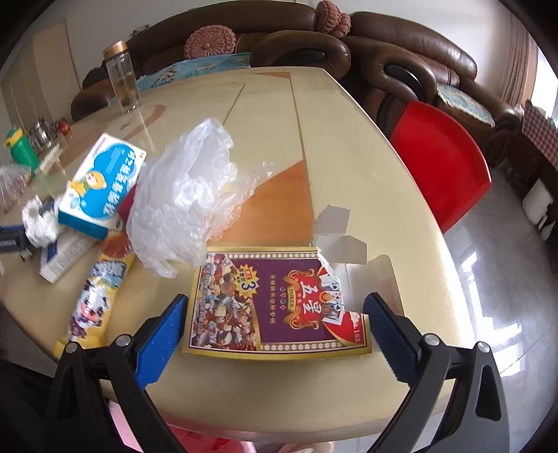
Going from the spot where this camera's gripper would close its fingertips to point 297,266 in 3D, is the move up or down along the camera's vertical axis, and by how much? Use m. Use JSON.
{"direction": "up", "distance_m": 0.021}

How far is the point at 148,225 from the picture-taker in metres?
0.094

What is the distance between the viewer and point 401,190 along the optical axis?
6.76 inches

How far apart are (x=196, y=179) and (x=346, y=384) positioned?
133mm

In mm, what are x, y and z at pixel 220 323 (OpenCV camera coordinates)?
(-26, 41, 91)

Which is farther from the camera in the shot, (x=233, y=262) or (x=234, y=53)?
(x=234, y=53)

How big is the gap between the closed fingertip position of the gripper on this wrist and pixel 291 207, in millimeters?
66

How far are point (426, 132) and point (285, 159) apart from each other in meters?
0.344

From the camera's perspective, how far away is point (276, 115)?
26.2cm

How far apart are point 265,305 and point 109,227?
13.3 cm

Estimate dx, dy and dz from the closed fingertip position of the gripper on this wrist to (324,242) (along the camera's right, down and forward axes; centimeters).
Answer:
(3.1, -3.2, 1.0)

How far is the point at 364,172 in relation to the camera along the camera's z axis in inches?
7.32

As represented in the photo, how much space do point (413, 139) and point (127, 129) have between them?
58.0cm

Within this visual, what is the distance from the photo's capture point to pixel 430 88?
73.4 cm

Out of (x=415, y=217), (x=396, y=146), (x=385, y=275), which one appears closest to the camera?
(x=385, y=275)

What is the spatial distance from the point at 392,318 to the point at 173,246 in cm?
10.6

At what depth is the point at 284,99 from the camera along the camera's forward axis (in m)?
0.305

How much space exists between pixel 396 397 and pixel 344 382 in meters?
0.036

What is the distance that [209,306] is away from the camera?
9.6 centimetres

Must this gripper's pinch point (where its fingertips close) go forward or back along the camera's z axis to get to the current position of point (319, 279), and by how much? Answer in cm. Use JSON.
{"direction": "back", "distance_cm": 2.7}

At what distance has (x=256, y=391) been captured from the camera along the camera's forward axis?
0.090 meters

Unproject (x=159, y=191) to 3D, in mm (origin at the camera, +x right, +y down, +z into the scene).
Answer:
(-58, -22, 94)

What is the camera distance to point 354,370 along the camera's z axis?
0.309 feet

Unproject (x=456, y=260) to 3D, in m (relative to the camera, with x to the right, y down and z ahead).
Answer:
(0.708, 0.097, 0.616)

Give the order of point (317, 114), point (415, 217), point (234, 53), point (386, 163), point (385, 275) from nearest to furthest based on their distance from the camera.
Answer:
point (385, 275) → point (415, 217) → point (386, 163) → point (317, 114) → point (234, 53)

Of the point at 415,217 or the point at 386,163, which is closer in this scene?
the point at 415,217
